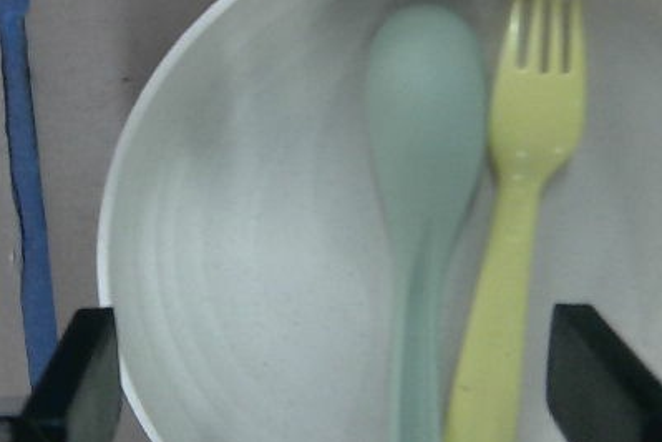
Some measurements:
- To aim at the spoon, where should the TCP go, across and up or down (millimetres)? Answer in a sentence.
- You point straight at the spoon after moving 29 millimeters to the right and 14 millimeters up.
- For alignment with the fork, is a left correction of the hand required? Write 1 for yes and 0 for no.
- 0
- Are the gripper fingertips closer than 60 millimeters to the plate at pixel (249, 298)? Write 1 for yes and 0 for no.
- 0
- would 47 millimeters of forward travel leave the gripper short of the fork
Write 1 for yes and 0 for no.
- 1
- How far forward along the gripper's axis does the spoon sit relative to the gripper's fingertips (millimetres)? Answer in a sentence.
- The fingertips would draw even with the spoon after a forward move of 72 millimeters.
